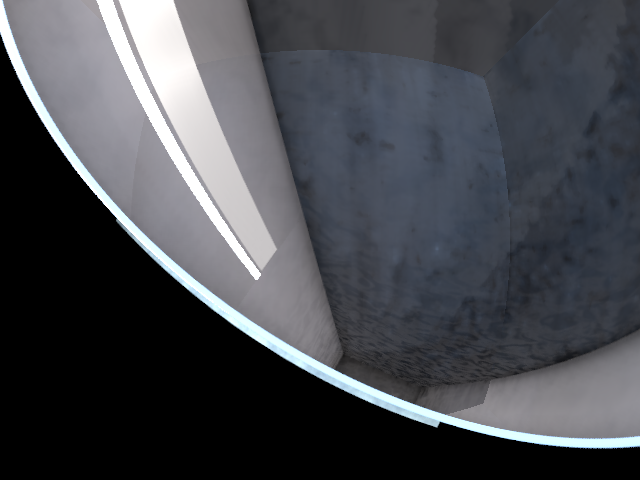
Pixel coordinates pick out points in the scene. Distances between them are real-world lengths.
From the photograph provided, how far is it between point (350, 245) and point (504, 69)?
203 millimetres

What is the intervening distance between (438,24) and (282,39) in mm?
84

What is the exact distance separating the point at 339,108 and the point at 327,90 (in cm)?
1.3

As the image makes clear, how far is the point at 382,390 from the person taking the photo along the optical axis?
890 mm

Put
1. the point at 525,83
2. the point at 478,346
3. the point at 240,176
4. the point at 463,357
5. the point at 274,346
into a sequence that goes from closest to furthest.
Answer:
the point at 525,83 < the point at 240,176 < the point at 478,346 < the point at 463,357 < the point at 274,346

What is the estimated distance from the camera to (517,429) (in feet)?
0.648

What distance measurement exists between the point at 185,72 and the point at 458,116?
0.134 metres

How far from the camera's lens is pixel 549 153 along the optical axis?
0.075 meters

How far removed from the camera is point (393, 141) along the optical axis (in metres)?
0.127

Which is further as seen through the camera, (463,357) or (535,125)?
(463,357)

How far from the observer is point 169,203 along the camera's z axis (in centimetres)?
10.8

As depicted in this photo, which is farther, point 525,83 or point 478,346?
point 478,346

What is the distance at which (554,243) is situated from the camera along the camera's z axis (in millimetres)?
106

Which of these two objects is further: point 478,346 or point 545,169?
point 478,346

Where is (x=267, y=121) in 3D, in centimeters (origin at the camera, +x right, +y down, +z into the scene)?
(-3.6, -8.1, 14.9)

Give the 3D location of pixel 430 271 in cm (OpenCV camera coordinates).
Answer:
(10.2, 2.9, 20.6)

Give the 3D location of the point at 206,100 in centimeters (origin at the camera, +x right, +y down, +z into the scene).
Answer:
(-5.9, -7.3, 10.2)

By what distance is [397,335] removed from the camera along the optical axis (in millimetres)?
407

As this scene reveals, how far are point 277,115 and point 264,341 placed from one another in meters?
1.129

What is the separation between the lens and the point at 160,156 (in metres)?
0.093

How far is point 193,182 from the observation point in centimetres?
11.7

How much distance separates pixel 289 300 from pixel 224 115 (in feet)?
0.728

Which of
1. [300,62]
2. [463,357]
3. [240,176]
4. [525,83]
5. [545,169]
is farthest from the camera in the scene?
[463,357]
